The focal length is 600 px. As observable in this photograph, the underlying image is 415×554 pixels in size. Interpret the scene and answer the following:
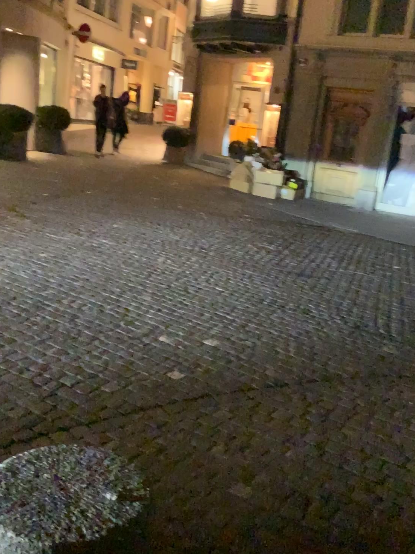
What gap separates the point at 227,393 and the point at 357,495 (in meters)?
1.02

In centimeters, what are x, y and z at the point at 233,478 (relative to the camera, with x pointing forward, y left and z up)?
(250, -11, -84)

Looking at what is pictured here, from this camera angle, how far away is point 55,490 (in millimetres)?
1647

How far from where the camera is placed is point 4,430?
2.68 m

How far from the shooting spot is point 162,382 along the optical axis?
11.0 feet

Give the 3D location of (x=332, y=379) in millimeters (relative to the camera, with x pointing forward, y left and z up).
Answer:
(3698, -772, -633)

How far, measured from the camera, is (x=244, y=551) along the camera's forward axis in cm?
207

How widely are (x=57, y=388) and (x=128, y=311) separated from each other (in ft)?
4.40

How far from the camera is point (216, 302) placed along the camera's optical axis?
16.1 feet

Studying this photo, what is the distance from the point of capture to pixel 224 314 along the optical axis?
183 inches

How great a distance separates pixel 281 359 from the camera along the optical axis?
3.93 metres

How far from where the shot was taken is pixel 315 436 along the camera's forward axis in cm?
295

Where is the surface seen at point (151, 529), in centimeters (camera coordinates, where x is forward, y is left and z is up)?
(171, 16, -72)

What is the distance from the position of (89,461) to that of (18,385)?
1438 mm

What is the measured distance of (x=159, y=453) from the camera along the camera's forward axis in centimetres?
263
